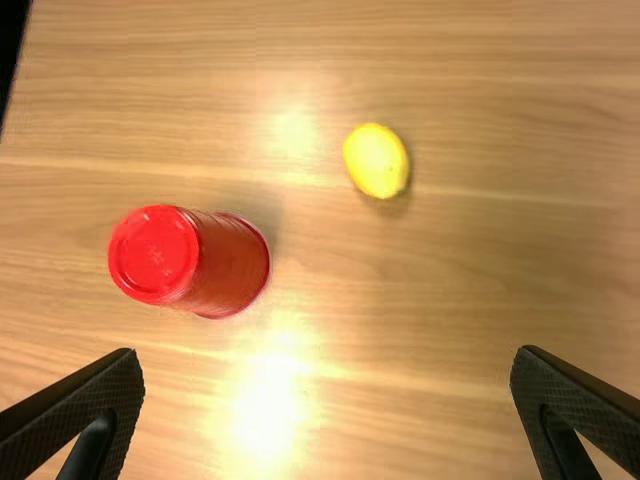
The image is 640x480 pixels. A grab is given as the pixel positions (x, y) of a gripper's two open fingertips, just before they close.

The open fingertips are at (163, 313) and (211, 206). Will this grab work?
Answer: Yes

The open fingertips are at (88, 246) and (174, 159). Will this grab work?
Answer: No

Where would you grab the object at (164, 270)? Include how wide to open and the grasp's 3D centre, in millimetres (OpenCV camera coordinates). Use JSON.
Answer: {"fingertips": [[175, 321], [202, 199]], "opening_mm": 87, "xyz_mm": [-93, 15, 271]}

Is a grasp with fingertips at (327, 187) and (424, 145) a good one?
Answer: Yes

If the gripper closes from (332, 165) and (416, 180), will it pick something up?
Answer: Yes

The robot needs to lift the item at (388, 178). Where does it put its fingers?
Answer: [[339, 184], [413, 150]]

